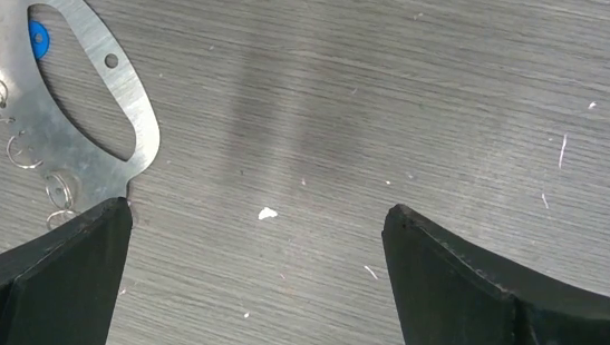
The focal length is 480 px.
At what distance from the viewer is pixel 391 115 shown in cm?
25.2

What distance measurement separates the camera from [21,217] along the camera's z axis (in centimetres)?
28.7

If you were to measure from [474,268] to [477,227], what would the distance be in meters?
0.173

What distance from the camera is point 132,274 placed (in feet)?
0.937

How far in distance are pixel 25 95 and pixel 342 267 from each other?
21.1cm

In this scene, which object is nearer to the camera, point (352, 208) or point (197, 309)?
point (352, 208)

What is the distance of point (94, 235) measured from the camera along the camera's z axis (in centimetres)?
11.8

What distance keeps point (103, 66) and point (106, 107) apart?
2.3 cm

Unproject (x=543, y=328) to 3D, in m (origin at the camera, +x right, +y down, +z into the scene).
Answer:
(0.033, 0.021, 0.070)

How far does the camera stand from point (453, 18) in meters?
0.240

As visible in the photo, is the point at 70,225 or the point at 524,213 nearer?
the point at 70,225

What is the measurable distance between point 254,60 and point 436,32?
9.3 centimetres

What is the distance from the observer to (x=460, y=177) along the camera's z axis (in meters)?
0.255

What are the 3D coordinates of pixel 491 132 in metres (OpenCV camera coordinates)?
(0.092, -0.020, 0.249)

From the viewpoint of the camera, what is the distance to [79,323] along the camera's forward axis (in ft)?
0.356

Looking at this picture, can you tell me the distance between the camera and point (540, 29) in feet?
0.779

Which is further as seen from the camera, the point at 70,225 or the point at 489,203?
the point at 489,203

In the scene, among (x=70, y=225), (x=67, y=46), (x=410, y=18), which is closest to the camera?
(x=70, y=225)

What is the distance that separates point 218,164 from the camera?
0.267 metres

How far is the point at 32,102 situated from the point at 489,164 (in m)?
0.257

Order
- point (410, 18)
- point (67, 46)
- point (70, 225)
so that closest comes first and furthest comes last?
point (70, 225) → point (410, 18) → point (67, 46)

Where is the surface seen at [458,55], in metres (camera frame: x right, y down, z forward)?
(0.075, -0.058, 0.243)

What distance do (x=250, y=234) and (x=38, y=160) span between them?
0.447 feet
